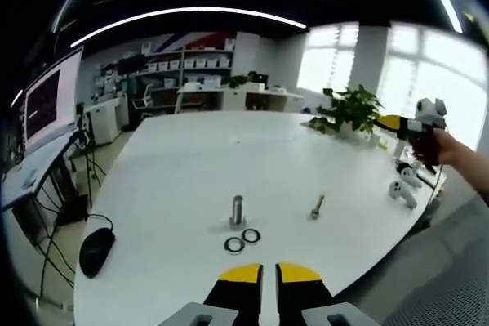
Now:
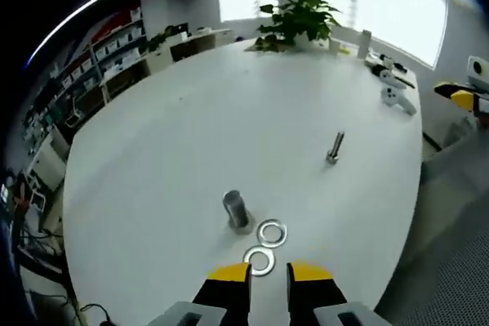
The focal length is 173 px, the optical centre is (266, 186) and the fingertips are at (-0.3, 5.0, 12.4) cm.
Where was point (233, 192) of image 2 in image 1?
[240, 196]
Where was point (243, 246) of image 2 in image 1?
[229, 235]
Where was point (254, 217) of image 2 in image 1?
[246, 222]
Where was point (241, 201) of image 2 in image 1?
[242, 202]
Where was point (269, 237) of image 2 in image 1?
[248, 238]
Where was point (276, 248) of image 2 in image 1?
[249, 245]
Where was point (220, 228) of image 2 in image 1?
[223, 220]
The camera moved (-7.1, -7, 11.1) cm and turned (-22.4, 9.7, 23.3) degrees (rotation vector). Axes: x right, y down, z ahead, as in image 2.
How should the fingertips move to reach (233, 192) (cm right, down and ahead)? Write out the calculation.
Same point in image 1: (240, 196)
Lens distortion: small
Corrected for the turn = (240, 196) rotated by (22.4, -9.7, -23.3) degrees = (200, 144)
Parallax in y = 144 − 192 = -48 px
Pixels from centre = 144 − 186 = -42 px
Depth = (focal length × move down − pixels from centre × move ahead) ÷ parallax = (173 × (-7) − (-42) × 11.1) ÷ (-48) = (-1211 − (-466.2)) ÷ (-48) = -744.8 ÷ (-48) = 15.5 cm
Right of the camera = (x − centre x) × depth ÷ focal length = (233 − 266) × 15.5 ÷ 173 = -3.0 cm
Down from the camera = (y − centre y) × depth ÷ focal length = (192 − 186) × 15.5 ÷ 173 = 0.5 cm
Offset = (right, down, depth) − fingertips = (-3.0, 0.5, 15.5) − (-0.3, 5.0, 12.4) = (-2.7, -4.5, 3.1) cm
Between the fingers? no
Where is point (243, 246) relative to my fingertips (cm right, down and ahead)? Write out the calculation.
Same point in image 1: (229, 235)
Lens distortion: small
Corrected for the turn = (229, 235) rotated by (22.4, -9.7, -23.3) degrees = (209, 185)
Parallax in y = 185 − 246 = -61 px
Pixels from centre = 185 − 186 = -1 px
Depth = (focal length × move down − pixels from centre × move ahead) ÷ parallax = (173 × (-7) − (-1) × 11.1) ÷ (-61) = (-1211 − (-11.1)) ÷ (-61) = -1199.9 ÷ (-61) = 19.7 cm
Right of the camera ≈ -2.8 cm
Down from the camera ≈ 7.1 cm
Offset = (right, down, depth) − fingertips = (-2.8, 7.1, 19.7) − (-0.3, 5.0, 12.4) = (-2.5, 2.1, 7.3) cm
Between the fingers? no
